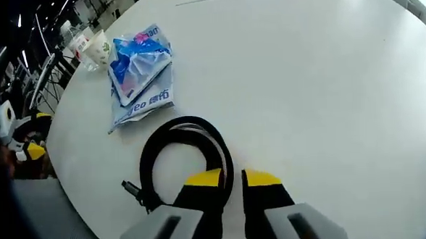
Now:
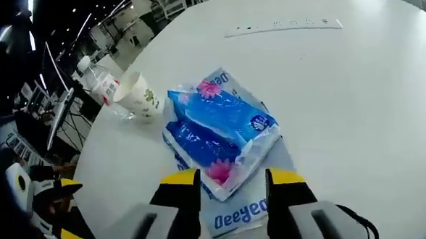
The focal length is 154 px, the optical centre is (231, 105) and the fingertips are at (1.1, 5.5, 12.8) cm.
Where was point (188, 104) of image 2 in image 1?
[125, 48]
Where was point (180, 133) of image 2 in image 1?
[117, 68]
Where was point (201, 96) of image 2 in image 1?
[136, 43]
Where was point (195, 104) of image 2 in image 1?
[129, 48]
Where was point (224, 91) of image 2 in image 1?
[149, 38]
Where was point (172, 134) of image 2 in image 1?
[112, 69]
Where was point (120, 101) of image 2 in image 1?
[85, 50]
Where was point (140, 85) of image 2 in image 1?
[101, 39]
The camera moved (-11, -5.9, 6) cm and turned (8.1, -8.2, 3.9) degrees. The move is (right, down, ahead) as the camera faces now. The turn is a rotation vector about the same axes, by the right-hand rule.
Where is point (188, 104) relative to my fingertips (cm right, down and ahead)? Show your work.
Same point in image 1: (125, 48)
Lens distortion: too large to triangulate
Depth by eye ≈ 17.6 cm
Right of the camera ≈ -5.1 cm
Down from the camera ≈ -0.1 cm
From the fingertips = (right, down, depth) − fingertips = (-5.1, -0.1, 17.6) − (1.1, 5.5, 12.8) = (-6.2, -5.6, 4.8) cm
Between the fingers? no
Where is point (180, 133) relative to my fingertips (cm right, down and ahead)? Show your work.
Same point in image 1: (117, 68)
Lens distortion: too large to triangulate
Depth by eye ≈ 18.9 cm
Right of the camera ≈ -6.6 cm
Down from the camera ≈ 3.7 cm
From the fingertips = (right, down, depth) − fingertips = (-6.6, 3.7, 18.9) − (1.1, 5.5, 12.8) = (-7.7, -1.8, 6.1) cm
Between the fingers? no
